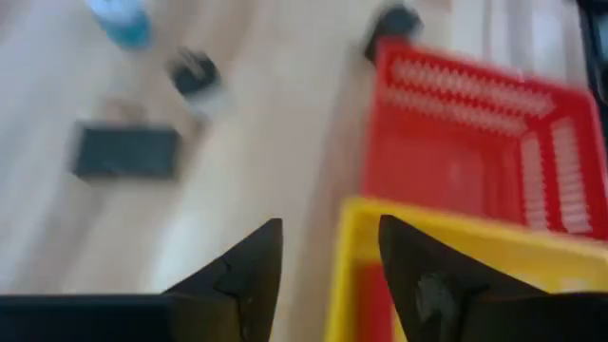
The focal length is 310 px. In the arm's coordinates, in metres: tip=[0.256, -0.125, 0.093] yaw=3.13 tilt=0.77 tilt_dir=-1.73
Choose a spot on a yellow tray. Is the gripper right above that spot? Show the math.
Yellow tray: pixel (556, 261)
Going straight down, the gripper lands at: (301, 265)
Gap right in the picture: about 0.146 m
Gap up in the picture: about -0.002 m
Picture right, in the arm's axes = (cos(yaw), sin(yaw)) = (cos(3.13), sin(3.13)) = (-1.000, 0.012)
Picture up, in the arm's axes = (-sin(yaw), cos(yaw)) = (-0.012, -1.000)
Move = gap right * picture right + gap up * picture up = 0.146 * (-1.000, 0.012) + (-0.002) * (-0.012, -1.000) = (-0.146, 0.004) m
New position = tip + move = (0.256, -0.125) + (-0.146, 0.004) = (0.110, -0.121) m
Length of the move = sqrt((-0.146)^2 + 0.004^2) = 0.146 m
Lined up (within 0.02 m)? 0.146 >= 0.02, so no
